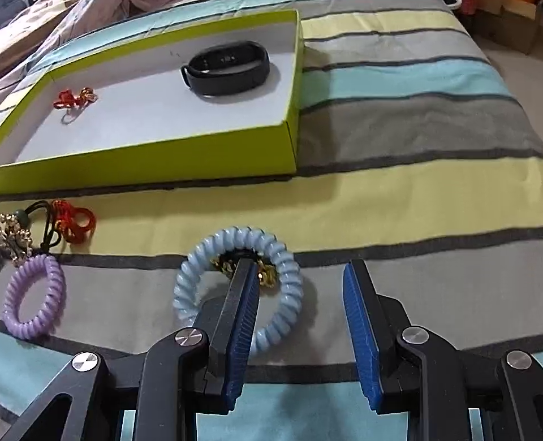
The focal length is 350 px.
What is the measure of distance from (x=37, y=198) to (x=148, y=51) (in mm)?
164

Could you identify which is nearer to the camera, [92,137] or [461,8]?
[92,137]

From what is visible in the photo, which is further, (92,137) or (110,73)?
(110,73)

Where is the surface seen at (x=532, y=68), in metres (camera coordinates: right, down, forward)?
(0.970, -0.544, 0.934)

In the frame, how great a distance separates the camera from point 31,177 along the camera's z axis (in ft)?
0.670

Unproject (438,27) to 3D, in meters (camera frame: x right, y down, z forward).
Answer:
(0.145, -0.167, 0.245)

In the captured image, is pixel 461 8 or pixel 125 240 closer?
pixel 125 240

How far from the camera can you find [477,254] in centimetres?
13.3

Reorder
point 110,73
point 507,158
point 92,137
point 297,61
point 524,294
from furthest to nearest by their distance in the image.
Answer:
point 110,73 → point 92,137 → point 297,61 → point 507,158 → point 524,294

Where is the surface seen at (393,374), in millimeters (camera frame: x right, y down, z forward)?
(28, 37, 73)

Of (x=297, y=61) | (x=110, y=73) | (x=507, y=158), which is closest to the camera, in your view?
(x=507, y=158)

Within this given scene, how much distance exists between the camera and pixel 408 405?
6.9 cm

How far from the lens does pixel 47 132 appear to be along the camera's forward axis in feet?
0.898

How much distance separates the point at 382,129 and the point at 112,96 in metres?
0.233

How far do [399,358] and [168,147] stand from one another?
143 millimetres

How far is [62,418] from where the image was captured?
58 millimetres

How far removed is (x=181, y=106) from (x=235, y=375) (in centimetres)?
20.8

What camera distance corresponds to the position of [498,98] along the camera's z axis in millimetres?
180

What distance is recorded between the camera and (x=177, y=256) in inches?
6.58

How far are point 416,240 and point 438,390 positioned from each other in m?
0.093

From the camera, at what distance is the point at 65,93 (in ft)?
0.894

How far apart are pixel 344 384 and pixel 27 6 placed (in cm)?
280.5

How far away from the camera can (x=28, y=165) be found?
0.192m
